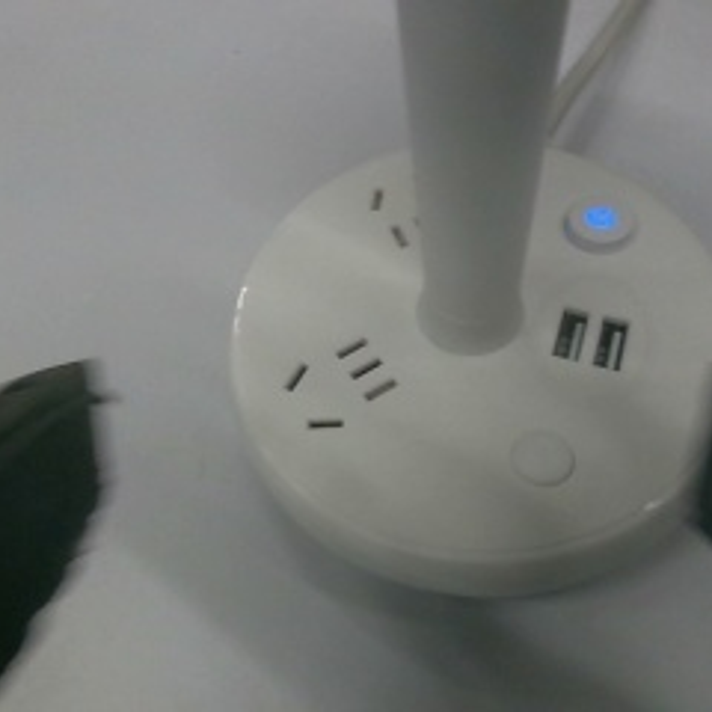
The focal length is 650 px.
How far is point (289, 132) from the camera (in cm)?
23.4
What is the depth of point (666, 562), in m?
0.145
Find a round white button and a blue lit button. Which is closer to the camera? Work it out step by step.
Round white button: at (547, 455), depth ≈ 13.1 cm
Blue lit button: at (600, 223), depth ≈ 15.5 cm
Comparison: 13.1 < 15.5
Answer: round white button
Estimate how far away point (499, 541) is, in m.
0.124
